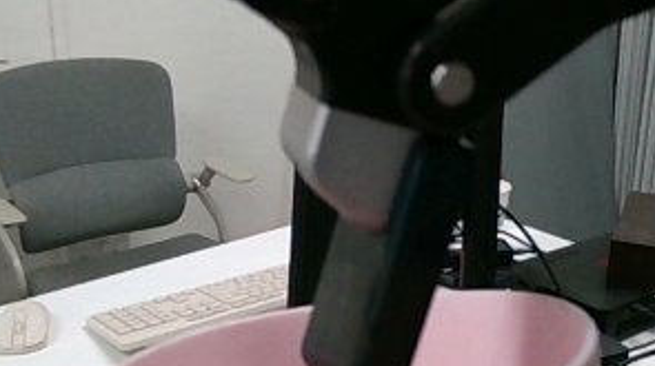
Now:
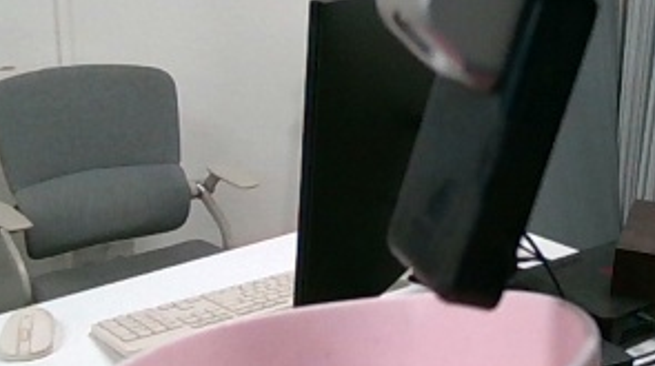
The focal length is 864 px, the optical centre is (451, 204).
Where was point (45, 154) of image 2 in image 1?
[40, 148]
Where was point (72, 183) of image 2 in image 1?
[67, 177]
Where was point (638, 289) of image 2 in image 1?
[633, 281]
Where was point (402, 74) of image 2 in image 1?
hidden
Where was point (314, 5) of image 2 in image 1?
out of view
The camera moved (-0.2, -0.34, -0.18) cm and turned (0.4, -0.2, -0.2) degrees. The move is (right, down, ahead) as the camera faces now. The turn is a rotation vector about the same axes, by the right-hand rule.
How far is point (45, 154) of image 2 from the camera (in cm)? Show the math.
In image 1: (40, 148)
Lens distortion: small
Corrected for the turn = (40, 148) rotated by (-0.4, 0.2, 0.2) degrees = (44, 153)
Disparity in x = 44 - 45 = -1 px, too small to triangulate
Estimated depth ~ 200.4 cm
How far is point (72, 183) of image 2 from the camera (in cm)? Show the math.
In image 1: (67, 177)
Lens distortion: small
Corrected for the turn = (67, 177) rotated by (-0.4, 0.2, 0.2) degrees = (71, 182)
Disparity in x = 71 - 72 = -1 px, too small to triangulate
Estimated depth ~ 203.9 cm
